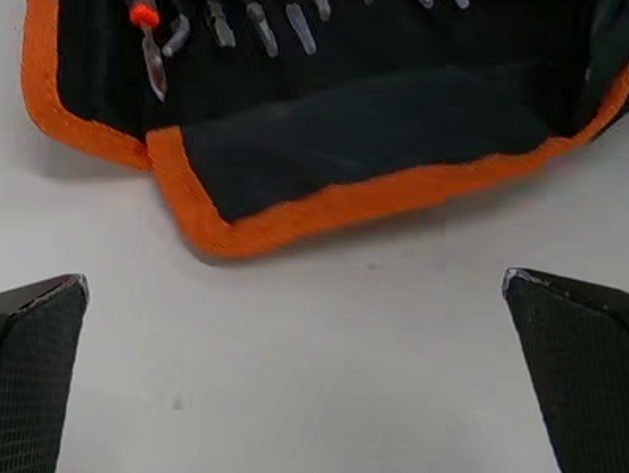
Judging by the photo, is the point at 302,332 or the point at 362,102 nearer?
the point at 302,332

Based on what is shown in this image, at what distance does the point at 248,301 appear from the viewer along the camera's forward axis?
0.158 metres

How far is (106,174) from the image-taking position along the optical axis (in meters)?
0.181

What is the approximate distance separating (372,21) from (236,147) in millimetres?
71

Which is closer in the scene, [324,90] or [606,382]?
[606,382]

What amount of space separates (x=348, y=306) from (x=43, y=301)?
9.0cm

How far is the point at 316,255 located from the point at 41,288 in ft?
0.294

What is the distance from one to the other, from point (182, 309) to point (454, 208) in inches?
3.10

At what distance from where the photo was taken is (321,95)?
193 millimetres

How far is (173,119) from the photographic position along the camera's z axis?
0.189 m

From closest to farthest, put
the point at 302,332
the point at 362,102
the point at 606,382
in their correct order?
the point at 606,382 → the point at 302,332 → the point at 362,102

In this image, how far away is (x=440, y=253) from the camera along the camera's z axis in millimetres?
167

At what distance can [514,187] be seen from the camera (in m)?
0.179

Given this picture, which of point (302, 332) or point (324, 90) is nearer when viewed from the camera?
point (302, 332)

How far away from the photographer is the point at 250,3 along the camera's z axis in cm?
21.3

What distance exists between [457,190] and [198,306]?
0.241 feet

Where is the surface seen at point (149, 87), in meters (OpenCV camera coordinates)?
(-0.053, -0.048, 0.195)

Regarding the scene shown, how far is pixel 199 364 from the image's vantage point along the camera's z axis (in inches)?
5.76

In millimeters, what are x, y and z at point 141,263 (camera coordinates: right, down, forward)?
(-46, 7, 163)

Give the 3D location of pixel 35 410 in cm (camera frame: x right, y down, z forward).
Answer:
(-3.5, 2.2, 7.5)

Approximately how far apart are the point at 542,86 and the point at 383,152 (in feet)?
0.183

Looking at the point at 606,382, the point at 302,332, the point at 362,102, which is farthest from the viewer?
the point at 362,102

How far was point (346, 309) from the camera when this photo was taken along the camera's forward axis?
0.515ft
